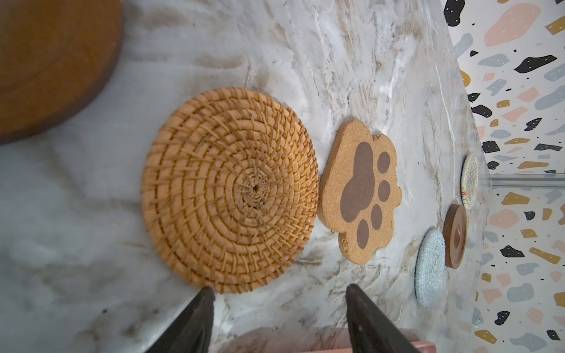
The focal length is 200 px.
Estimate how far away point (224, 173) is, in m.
0.10
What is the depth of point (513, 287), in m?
0.54
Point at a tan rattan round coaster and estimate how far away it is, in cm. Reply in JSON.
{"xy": [230, 180], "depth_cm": 10.5}
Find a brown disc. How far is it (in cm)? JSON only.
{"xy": [456, 218], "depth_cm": 34.9}
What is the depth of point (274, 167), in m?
0.12
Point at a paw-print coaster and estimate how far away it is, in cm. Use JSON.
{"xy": [360, 191], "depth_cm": 17.5}
